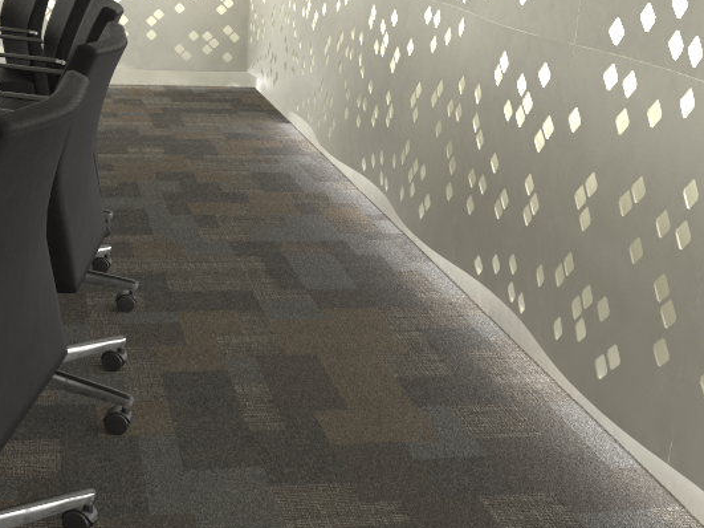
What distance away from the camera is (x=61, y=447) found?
2206 mm

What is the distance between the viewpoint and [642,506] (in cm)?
214

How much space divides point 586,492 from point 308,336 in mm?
916

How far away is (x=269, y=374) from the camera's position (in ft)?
8.61

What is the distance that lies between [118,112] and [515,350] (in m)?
3.31

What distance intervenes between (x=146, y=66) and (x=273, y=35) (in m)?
0.99

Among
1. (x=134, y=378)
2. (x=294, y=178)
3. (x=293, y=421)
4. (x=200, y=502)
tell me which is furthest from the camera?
(x=294, y=178)

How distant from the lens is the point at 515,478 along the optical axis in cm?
221

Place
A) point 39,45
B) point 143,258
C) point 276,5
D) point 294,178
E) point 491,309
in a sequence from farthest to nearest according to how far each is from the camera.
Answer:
point 276,5
point 294,178
point 39,45
point 143,258
point 491,309

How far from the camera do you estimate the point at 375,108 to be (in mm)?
4174

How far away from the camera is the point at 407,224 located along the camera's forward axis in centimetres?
350

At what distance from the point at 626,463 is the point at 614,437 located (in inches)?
4.6

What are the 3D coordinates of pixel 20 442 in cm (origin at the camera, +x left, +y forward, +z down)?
(63, 222, 34)

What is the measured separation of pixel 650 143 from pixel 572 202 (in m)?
0.32

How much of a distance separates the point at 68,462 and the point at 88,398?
0.29 metres

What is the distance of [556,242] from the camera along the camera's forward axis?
252cm

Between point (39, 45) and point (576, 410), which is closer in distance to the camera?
point (576, 410)

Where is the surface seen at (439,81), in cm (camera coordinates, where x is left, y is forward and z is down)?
(-24, 330, -51)

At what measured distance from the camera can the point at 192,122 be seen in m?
5.51

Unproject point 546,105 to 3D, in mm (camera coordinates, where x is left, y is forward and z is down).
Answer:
(-417, 2553, -339)

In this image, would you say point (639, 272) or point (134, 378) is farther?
point (134, 378)

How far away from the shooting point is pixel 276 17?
18.5 feet

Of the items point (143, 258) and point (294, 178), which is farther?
point (294, 178)
